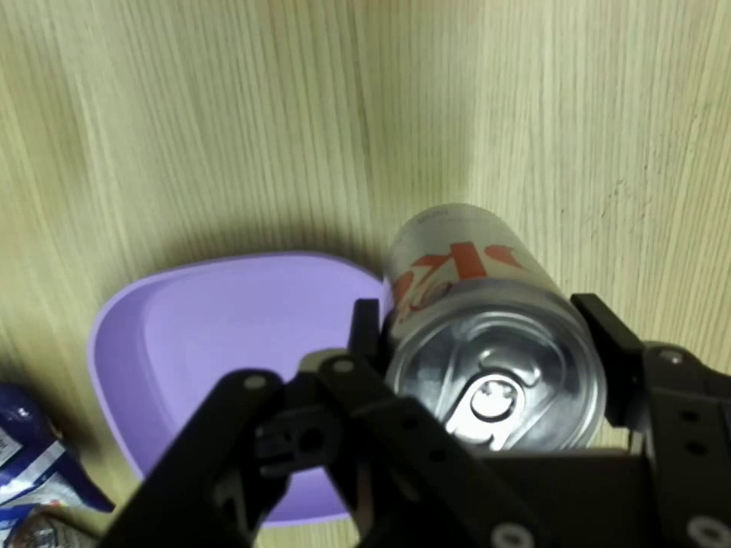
(1) Who's farther from the camera here, the silver cola can near [482, 304] or the purple plate near [246, 336]?
A) the silver cola can
B) the purple plate
Solution: B)
(2) From the purple plate near [246, 336], how far is the silver cola can near [482, 304]?
A) 4.8 inches
B) 8.8 inches
Solution: B)
(3) camera to the surface at [698, 208] distance pls
A) 23.2 inches
B) 11.4 inches
Solution: B)
(4) Estimate how far from the lens the surface at [116, 265] is.
A) 7.1 inches
B) 4.0 inches
C) 12.4 inches
D) 21.8 inches
Solution: C)
(5) Is the surface at [221, 193] less than 25 inches out from the lens?
A) No
B) Yes
Solution: B)
(6) how far away is the surface at [29, 390] from the surface at [698, 208]
A) 33.5 inches
B) 16.1 inches
Solution: B)
(7) Checking: how far is the surface at [448, 148] from my camera right now?
A) 11.1 inches
B) 7.2 inches
C) 17.1 inches
D) 26.3 inches
Solution: A)
